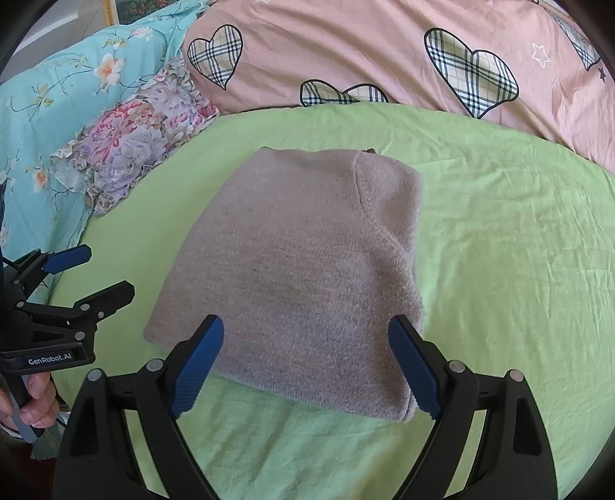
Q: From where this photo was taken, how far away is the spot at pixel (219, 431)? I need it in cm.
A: 14 centimetres
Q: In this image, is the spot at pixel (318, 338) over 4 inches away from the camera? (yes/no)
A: Yes
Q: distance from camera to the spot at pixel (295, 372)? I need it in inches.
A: 5 inches
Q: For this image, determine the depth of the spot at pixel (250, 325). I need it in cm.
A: 16 centimetres
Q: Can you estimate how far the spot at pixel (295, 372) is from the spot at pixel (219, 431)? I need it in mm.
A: 91 millimetres
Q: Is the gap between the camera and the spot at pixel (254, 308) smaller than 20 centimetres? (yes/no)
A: Yes
